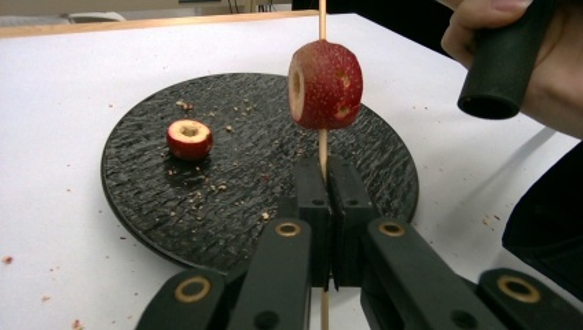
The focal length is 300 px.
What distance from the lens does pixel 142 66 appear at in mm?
311

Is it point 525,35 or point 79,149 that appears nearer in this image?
point 525,35

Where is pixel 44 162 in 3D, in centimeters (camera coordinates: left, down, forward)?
(16.4, -0.2, 19.7)

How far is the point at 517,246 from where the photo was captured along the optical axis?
0.152 meters

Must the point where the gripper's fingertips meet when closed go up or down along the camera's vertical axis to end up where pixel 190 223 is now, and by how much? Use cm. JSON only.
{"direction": "down", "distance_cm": 2.4}

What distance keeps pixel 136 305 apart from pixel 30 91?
228 mm

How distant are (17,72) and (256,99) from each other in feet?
0.726

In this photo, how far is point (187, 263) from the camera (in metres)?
0.134

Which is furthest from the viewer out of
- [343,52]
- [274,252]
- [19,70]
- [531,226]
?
[19,70]

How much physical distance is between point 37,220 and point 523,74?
0.249 metres

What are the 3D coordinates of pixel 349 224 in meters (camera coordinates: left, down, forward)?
(-0.014, 0.015, 0.074)

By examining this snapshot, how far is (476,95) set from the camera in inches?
4.84

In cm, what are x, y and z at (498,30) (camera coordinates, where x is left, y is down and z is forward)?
(-8.7, -5.7, 12.5)

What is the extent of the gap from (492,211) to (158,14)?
5.134ft

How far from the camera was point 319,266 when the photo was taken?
0.251 ft

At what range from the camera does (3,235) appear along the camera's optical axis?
6.15 inches

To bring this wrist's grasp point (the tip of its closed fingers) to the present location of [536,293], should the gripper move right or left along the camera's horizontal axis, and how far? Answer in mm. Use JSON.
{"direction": "right", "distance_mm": 35}

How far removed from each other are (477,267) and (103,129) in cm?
27.9

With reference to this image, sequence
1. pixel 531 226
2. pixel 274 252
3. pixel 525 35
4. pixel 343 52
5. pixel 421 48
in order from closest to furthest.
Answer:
pixel 274 252
pixel 343 52
pixel 525 35
pixel 531 226
pixel 421 48

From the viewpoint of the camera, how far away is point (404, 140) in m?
0.278

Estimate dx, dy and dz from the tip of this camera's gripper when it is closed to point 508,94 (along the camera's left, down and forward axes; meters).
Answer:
(-0.077, -0.036, 0.005)

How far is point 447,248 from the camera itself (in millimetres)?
191

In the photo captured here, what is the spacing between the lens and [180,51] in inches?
13.85

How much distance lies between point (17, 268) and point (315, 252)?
158mm

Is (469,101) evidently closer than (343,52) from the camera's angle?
No

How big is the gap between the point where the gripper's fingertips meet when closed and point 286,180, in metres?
0.093

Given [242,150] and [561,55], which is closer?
[561,55]
